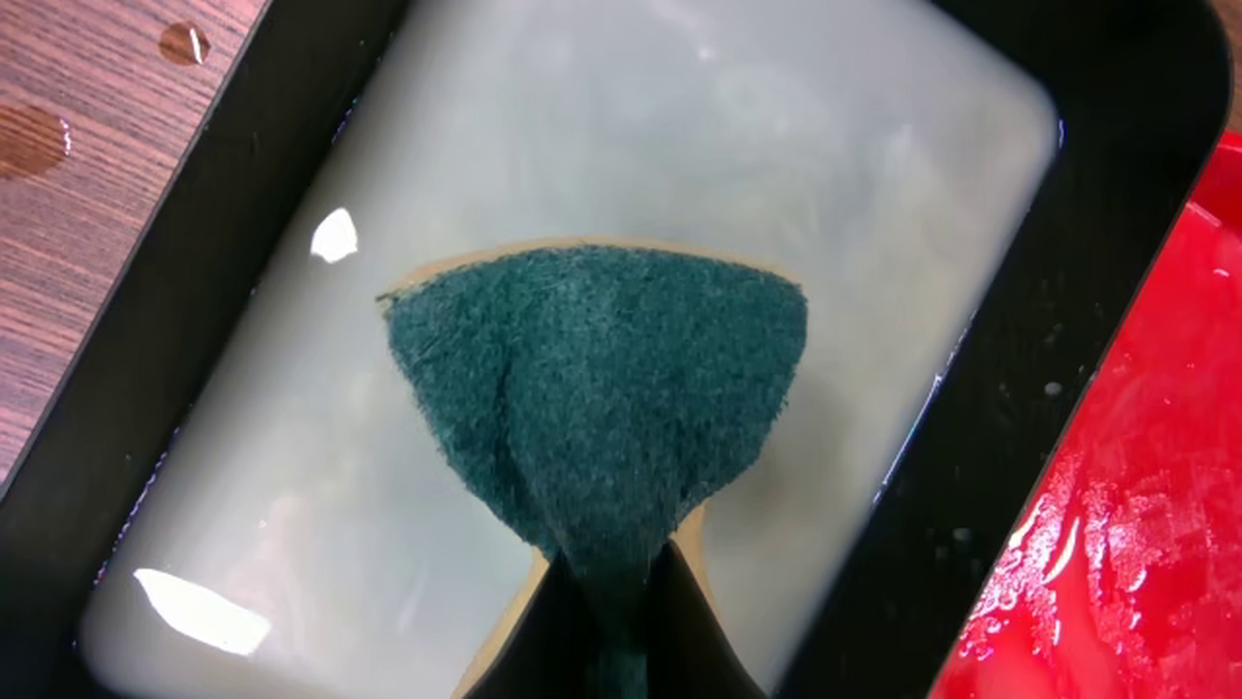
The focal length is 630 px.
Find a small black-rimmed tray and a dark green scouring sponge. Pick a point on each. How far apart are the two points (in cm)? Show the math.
Small black-rimmed tray: pixel (1128, 59), depth ≈ 15.6 cm
Dark green scouring sponge: pixel (596, 358), depth ≈ 8.1 cm
Difference across the image ≈ 15.0 cm
Depth difference = 15.6 − 8.1 = 7.5 cm
Total distance = √(difference across the image² + depth difference²) = √(15.0² + 7.5²) = 16.8 cm
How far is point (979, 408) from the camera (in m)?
0.164
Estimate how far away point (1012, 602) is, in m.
0.191
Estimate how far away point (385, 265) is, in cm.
15.5
